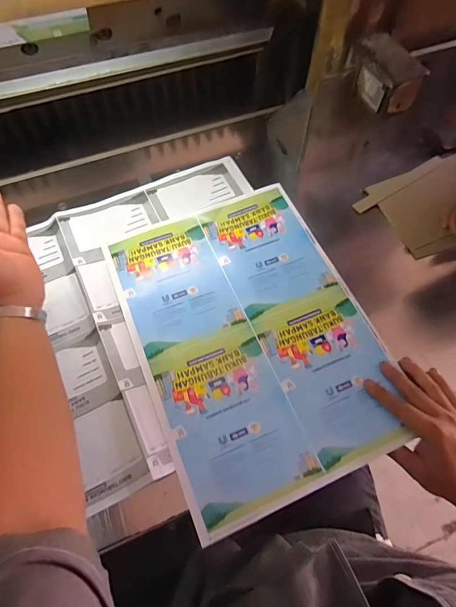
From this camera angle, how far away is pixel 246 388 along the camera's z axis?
1.646 ft

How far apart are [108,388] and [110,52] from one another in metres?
0.476

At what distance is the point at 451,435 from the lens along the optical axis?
44.5 centimetres

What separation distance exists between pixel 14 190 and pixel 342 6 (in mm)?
685

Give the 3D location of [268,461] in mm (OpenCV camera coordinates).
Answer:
(50, 192, 463)

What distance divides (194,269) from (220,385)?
18.4 centimetres

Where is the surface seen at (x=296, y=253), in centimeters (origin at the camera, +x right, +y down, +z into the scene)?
(10.9, -8.0, 59.8)

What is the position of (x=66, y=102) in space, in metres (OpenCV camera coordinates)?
(-0.304, -0.377, 0.702)

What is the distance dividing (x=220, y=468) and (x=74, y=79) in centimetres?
59.6

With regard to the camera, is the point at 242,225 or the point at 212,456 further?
the point at 242,225

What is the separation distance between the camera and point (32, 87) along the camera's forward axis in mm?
554

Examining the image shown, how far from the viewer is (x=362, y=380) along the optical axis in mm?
507

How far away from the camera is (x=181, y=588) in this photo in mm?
469

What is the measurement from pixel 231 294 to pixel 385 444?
284 mm

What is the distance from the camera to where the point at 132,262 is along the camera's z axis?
0.588 m

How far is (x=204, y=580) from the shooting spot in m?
0.470

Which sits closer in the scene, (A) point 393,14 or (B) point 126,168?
(A) point 393,14

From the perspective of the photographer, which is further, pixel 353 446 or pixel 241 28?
pixel 241 28

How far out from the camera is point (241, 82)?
763mm

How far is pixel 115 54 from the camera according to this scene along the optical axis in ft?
1.797

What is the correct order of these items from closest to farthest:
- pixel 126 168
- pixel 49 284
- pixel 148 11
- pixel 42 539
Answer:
pixel 42 539
pixel 148 11
pixel 49 284
pixel 126 168

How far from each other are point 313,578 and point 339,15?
63.9 cm

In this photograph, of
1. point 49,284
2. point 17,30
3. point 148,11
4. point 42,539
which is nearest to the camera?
point 42,539
